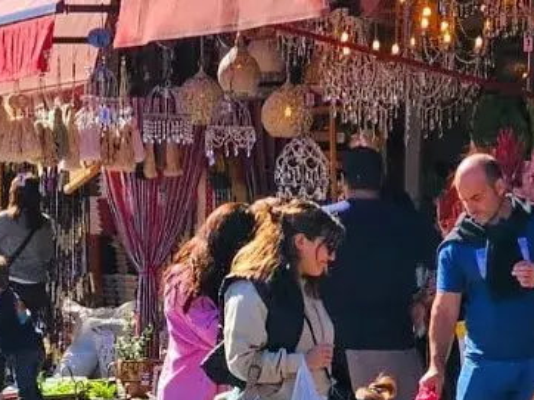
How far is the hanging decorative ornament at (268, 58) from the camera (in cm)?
1462.5
